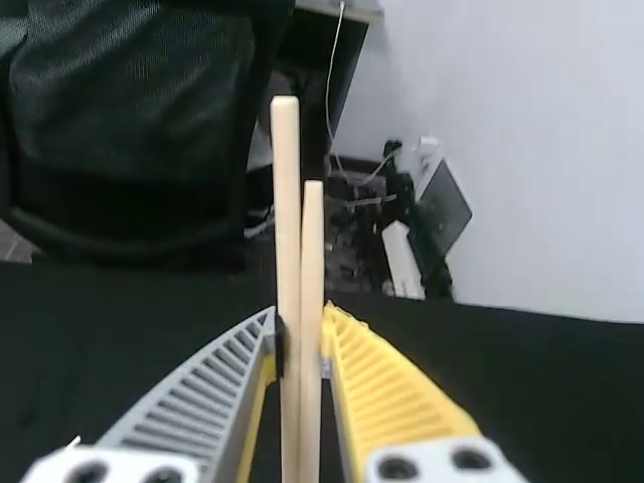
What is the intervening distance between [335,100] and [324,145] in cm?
18.5

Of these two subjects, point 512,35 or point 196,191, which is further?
point 512,35

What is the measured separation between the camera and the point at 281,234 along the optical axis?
5.04 inches

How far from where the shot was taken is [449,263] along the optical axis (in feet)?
4.271

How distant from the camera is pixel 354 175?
1751 mm

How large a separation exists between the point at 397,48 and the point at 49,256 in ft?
3.773

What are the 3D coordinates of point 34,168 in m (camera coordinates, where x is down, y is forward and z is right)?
(-0.114, 0.777, -0.467)

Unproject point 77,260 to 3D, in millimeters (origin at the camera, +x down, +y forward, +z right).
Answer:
(47, 888, -450)

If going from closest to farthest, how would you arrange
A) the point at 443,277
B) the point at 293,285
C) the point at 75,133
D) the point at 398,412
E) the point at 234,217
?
the point at 398,412
the point at 293,285
the point at 75,133
the point at 234,217
the point at 443,277

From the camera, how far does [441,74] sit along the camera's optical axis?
1.415m

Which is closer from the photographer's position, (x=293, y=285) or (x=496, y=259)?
(x=293, y=285)

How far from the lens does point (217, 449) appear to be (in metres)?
0.080

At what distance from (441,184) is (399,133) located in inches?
13.68

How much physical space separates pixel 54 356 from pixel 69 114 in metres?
0.423

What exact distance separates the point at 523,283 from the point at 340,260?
58.2 centimetres

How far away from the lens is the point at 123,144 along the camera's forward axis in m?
0.732

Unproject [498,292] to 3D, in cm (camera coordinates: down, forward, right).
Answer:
(13.5, 109.5, 44.8)

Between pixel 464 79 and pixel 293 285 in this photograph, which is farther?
pixel 464 79

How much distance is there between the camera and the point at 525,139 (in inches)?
41.59

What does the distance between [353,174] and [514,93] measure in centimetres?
73.7

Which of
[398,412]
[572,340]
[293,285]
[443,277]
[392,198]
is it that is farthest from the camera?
[392,198]

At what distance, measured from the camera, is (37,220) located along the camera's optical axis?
33.22 inches

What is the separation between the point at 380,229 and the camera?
1.532 metres
